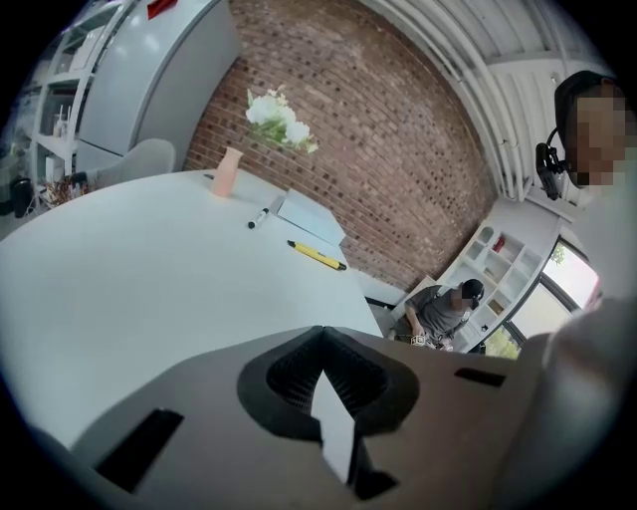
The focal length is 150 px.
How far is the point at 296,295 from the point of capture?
9.40 inches

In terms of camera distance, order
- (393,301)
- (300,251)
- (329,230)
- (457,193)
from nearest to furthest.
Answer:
1. (300,251)
2. (329,230)
3. (457,193)
4. (393,301)

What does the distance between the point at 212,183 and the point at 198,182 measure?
6.8 cm

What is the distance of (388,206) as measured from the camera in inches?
51.69

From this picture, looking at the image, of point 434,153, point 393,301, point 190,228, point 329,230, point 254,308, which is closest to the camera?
point 254,308

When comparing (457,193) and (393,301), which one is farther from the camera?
(393,301)

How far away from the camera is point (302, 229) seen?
0.503 m

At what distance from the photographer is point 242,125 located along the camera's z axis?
0.768 metres

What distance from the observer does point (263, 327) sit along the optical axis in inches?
6.40

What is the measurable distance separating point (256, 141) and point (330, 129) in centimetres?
53.0

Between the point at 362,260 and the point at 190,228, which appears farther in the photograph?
the point at 362,260

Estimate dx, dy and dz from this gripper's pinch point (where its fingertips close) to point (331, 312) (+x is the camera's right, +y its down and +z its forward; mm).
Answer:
(9, 52, 142)

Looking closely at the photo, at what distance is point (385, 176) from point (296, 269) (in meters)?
1.248

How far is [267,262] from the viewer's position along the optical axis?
265mm

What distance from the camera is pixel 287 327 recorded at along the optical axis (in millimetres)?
181

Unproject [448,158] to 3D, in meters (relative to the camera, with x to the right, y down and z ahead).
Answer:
(1.302, -0.966, 1.137)

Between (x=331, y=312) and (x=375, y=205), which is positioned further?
(x=375, y=205)

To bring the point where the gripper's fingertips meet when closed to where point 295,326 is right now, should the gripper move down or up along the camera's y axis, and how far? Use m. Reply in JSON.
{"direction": "down", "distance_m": 0.046}

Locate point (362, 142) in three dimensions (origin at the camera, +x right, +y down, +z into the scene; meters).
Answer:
(0.308, -0.834, 0.984)

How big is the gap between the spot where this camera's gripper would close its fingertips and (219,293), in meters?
0.145

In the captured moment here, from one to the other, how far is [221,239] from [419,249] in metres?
2.014

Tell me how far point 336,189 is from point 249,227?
98.2cm

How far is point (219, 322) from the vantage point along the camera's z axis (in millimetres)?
135

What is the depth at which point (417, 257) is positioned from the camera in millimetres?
1764

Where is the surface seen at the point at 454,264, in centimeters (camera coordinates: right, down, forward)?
(197.5, 18.5, 183.3)

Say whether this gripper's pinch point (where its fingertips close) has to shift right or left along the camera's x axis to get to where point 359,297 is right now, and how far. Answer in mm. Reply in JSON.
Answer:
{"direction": "right", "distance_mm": 80}

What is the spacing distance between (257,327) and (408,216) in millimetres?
1649
